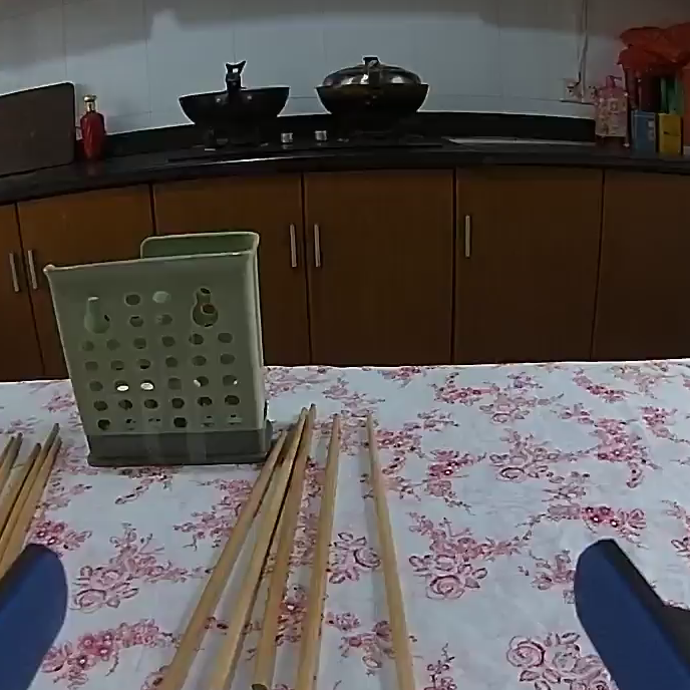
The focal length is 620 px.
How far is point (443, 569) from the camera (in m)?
0.304
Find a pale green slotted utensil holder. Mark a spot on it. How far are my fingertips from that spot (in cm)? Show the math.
Where the fingertips would meet: at (327, 549), depth: about 12.9 cm
Pale green slotted utensil holder: at (160, 334), depth: about 37.1 cm
Ahead = object depth - fingertip depth = 37.1 - 12.9 = 24.2 cm
Right of the fingertips: about -10.1 cm
Down from the fingertips: about -6.4 cm
Total distance = sqrt(ahead^2 + right^2 + down^2) = sqrt(24.2^2 + (-10.1)^2 + (-6.4)^2) = 27.0 cm
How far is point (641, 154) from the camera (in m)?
1.481
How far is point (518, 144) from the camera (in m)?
1.596
